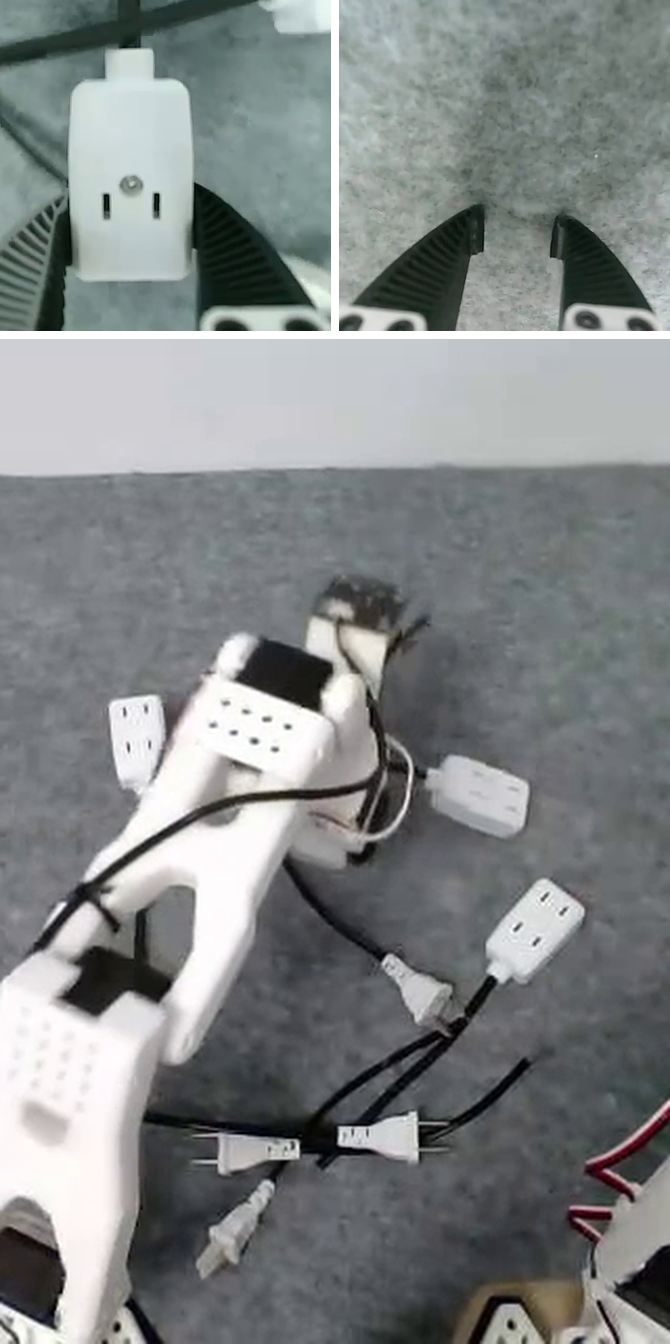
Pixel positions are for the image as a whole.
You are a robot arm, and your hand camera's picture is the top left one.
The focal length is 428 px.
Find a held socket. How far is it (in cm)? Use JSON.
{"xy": [130, 146], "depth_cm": 10.7}
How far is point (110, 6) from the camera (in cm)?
14.9
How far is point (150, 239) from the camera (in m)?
0.11
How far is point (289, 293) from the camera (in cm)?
8.1
